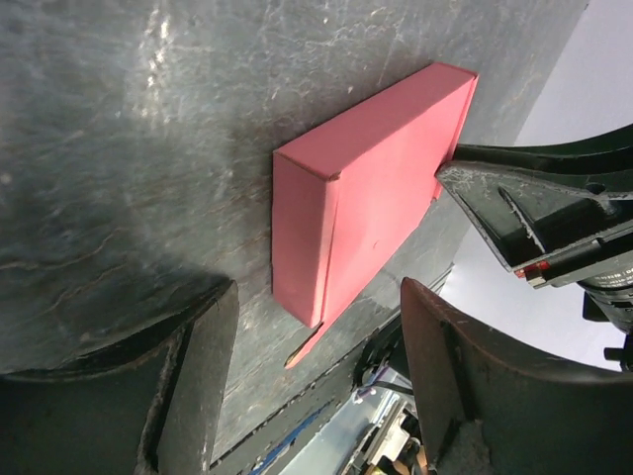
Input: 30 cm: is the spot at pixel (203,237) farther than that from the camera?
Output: nope
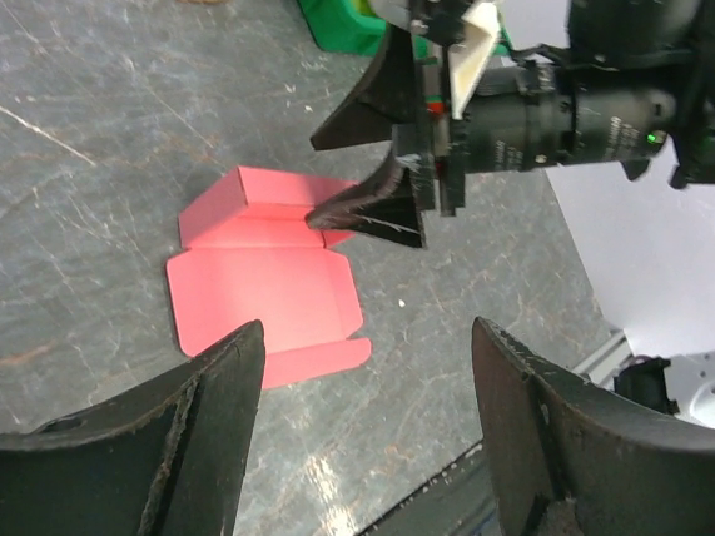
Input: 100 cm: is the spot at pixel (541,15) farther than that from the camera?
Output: nope
